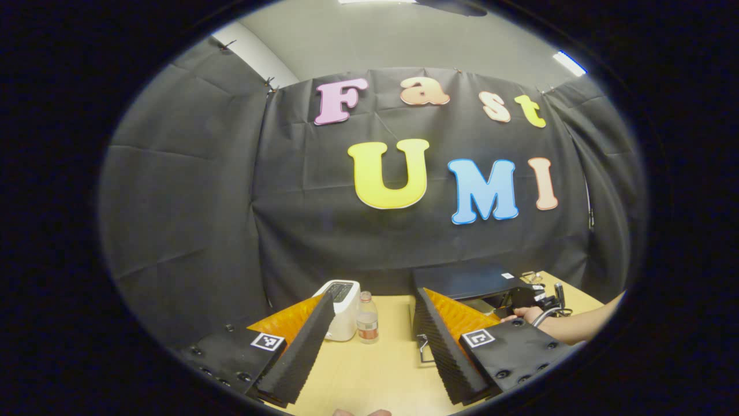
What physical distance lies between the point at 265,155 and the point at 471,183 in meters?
1.021

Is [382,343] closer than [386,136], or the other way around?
[382,343]

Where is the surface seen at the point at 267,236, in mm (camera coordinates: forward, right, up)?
(809, -513, -140)

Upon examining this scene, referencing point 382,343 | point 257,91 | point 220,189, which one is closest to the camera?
point 382,343

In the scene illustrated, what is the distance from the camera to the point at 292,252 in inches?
33.27

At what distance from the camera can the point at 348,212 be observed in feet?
2.607

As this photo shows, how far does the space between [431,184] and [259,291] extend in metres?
0.993

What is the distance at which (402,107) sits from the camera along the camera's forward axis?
773 mm

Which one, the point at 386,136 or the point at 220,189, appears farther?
the point at 386,136

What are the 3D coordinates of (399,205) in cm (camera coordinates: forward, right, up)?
(77.3, 12.3, 2.8)

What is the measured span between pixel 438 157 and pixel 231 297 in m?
1.156

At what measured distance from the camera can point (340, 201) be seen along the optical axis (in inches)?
31.31

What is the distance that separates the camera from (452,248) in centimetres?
75.8

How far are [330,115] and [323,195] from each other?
1.569 feet

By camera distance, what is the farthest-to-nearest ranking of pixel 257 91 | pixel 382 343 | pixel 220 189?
pixel 257 91 → pixel 220 189 → pixel 382 343

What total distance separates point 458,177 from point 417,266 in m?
0.487

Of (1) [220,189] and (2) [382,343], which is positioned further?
(1) [220,189]

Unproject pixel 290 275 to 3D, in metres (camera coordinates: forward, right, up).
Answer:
(0.835, -0.408, -0.370)

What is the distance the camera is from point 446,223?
0.756m

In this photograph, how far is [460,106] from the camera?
728mm

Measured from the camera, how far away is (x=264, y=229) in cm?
80.7

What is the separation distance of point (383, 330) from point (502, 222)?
73.9 centimetres

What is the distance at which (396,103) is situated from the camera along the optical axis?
2.546 feet
